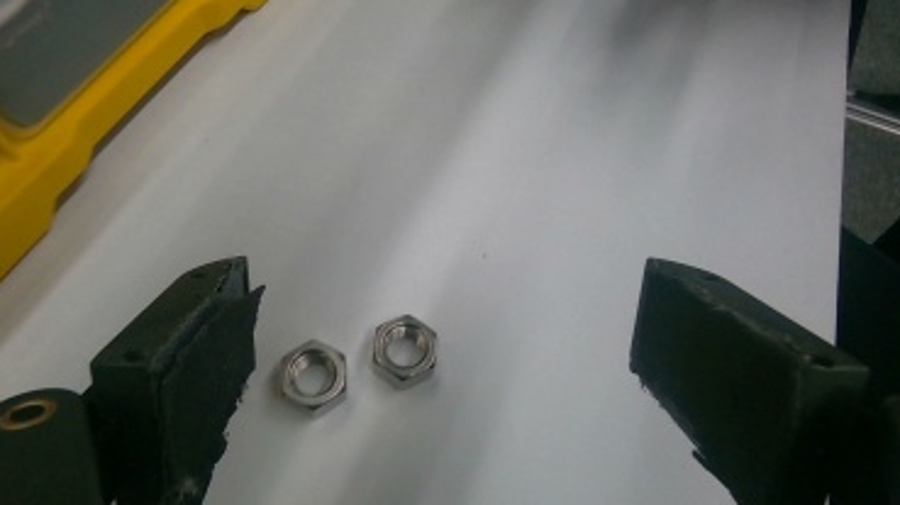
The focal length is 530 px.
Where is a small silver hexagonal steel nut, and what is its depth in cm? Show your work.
Location: (403, 328)
Endpoints: (404, 315), (404, 386)
Span in the image = 386 - 315 = 71 px
True span ≈ 2.3 cm
Distance = focal length · true span / span in the image = 530 · 2.3 / 71 = 17.2 cm
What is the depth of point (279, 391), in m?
0.173
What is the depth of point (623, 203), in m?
0.218
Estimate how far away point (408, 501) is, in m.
0.159
